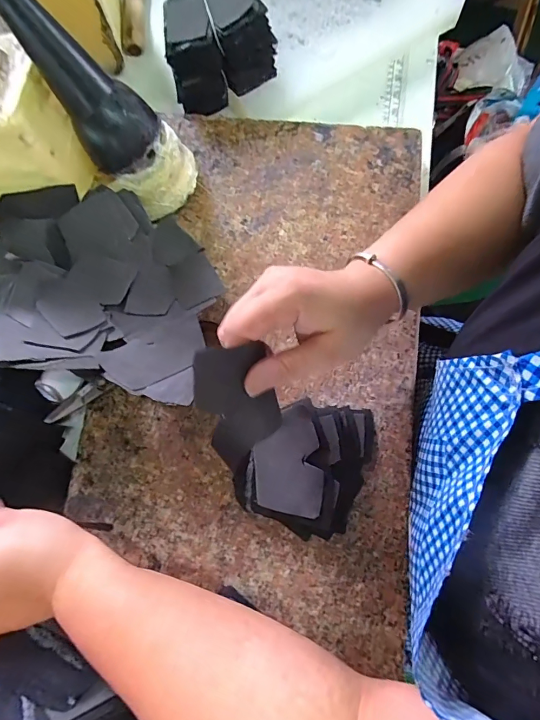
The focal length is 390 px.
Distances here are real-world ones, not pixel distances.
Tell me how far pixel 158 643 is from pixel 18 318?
0.918 ft

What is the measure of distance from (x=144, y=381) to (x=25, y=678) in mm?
218

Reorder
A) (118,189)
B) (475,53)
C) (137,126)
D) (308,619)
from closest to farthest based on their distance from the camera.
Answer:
(308,619), (137,126), (118,189), (475,53)

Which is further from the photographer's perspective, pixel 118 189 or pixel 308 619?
pixel 118 189

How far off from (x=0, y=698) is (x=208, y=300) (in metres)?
0.32

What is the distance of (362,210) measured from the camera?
406 millimetres

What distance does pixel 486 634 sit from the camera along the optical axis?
16.6cm

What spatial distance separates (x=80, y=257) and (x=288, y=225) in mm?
199

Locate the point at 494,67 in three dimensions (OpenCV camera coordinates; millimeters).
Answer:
(417, -536, 748)

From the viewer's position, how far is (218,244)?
1.328 ft

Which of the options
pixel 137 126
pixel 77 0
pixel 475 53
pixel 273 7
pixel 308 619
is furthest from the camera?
pixel 475 53

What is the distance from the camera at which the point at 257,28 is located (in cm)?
40.9

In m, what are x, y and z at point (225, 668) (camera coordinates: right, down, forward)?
(-0.025, 0.175, 0.209)

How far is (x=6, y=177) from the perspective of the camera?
373mm

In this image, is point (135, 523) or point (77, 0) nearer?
point (135, 523)

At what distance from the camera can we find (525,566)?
0.553ft

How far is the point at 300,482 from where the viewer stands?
30.9cm

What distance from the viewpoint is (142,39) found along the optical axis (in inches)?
19.95

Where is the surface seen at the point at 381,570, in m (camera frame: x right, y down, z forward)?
(0.094, 0.178, 0.311)

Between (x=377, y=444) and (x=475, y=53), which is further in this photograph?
(x=475, y=53)

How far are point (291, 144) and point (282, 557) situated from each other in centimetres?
41.2

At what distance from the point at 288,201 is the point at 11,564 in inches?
15.16

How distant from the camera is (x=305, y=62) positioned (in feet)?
1.54
